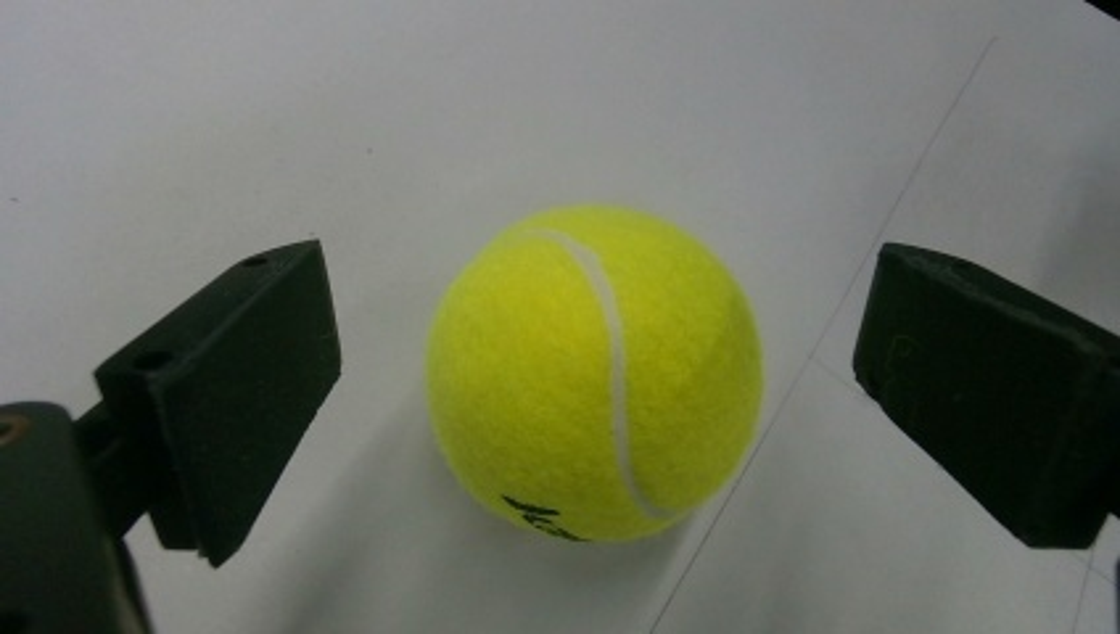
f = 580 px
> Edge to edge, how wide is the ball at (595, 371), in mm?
About 59 mm.
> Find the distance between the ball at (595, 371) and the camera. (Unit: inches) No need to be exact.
About 3 in.
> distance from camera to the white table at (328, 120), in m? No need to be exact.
About 0.17 m.
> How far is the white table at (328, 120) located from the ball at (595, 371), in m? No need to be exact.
About 0.13 m.
